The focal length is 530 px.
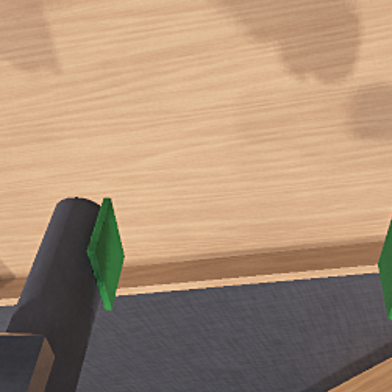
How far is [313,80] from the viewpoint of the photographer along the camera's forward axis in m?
0.166

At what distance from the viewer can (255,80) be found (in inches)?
6.66

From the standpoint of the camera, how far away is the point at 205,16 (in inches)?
6.10

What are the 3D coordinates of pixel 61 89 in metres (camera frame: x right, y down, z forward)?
(-0.045, -0.036, 0.181)

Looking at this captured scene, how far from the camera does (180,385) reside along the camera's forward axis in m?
0.348

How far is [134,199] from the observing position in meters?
0.218

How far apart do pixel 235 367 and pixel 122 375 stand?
7.3 centimetres

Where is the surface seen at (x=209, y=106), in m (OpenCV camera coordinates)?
(0.005, -0.030, 0.179)

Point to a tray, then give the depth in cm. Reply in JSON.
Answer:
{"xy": [231, 61], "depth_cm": 16.5}

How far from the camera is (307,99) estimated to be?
172 millimetres

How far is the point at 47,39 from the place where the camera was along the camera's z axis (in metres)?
0.168

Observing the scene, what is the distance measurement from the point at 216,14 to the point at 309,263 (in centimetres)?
11.6

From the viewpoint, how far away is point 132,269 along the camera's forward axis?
0.251m
